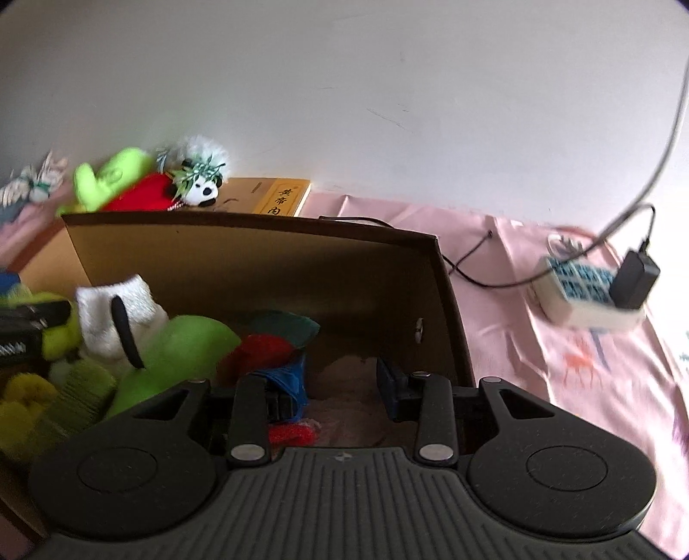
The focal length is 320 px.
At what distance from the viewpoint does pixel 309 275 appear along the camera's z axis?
0.763ft

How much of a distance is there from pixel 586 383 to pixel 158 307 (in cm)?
36.9

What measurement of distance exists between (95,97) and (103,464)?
25.34 inches

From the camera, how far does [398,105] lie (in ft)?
1.28

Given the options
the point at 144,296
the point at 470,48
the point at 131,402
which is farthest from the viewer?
the point at 470,48

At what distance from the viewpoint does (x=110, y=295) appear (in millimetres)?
141

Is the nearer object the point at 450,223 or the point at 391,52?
the point at 391,52

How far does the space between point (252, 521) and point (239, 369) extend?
0.12m

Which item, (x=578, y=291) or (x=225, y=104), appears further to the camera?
(x=225, y=104)

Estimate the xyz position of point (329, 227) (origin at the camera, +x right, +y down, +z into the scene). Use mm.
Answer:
(-9, -34, 209)

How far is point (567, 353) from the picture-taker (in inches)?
10.42

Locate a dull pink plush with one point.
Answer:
[356, 388]

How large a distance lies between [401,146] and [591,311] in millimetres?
334

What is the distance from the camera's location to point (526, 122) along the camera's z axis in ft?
1.23

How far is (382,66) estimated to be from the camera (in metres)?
0.36

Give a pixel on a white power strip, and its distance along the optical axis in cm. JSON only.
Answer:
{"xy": [580, 293], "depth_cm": 29.0}

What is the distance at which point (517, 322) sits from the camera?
0.29 meters

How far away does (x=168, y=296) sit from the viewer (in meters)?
0.25

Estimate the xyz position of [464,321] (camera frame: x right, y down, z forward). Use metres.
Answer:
(0.120, 0.040, 0.296)
